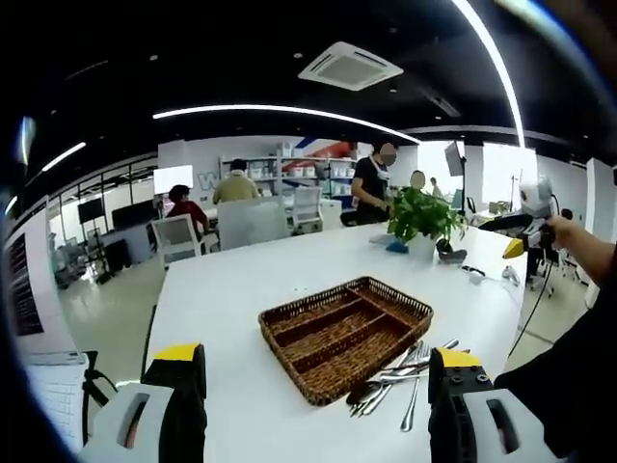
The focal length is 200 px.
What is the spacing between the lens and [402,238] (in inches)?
33.78

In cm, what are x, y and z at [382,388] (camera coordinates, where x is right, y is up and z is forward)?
(11.1, -24.9, 29.2)

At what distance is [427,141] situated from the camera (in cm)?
431.3

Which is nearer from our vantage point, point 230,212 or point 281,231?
point 230,212

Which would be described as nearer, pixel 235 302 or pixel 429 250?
pixel 235 302

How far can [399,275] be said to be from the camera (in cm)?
71.9

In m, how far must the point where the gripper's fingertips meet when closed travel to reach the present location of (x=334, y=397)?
0.25

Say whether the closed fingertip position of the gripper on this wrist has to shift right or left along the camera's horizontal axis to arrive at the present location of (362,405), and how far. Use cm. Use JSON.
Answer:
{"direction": "right", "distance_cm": 7.4}

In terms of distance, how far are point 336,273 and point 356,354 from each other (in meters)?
0.40

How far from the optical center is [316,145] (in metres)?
4.63

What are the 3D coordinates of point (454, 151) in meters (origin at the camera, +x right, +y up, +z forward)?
(1.373, 0.996, 1.580)

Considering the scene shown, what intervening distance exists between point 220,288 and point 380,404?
0.60m

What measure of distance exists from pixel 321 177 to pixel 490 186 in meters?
3.98

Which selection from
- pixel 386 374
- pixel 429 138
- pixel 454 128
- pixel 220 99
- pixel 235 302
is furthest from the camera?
pixel 429 138

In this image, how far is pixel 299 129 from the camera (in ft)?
13.94

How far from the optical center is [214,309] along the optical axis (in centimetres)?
52.8

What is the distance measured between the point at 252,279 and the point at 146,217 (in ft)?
13.32

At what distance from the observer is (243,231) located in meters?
1.24

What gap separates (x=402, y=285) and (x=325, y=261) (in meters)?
0.34

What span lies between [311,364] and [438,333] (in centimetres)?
31.2

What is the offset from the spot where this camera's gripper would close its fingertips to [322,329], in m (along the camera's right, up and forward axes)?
(0.008, -0.135, 0.325)

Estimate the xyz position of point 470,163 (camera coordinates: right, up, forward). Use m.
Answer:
(3.580, 2.039, 3.553)

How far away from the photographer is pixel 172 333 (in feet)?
1.30

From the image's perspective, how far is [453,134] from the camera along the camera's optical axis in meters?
3.59

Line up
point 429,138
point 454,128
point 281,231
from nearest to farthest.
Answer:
point 281,231 < point 454,128 < point 429,138

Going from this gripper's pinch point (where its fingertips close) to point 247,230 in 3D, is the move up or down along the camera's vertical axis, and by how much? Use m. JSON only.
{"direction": "up", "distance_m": 0.174}

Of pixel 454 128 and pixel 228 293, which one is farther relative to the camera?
pixel 454 128
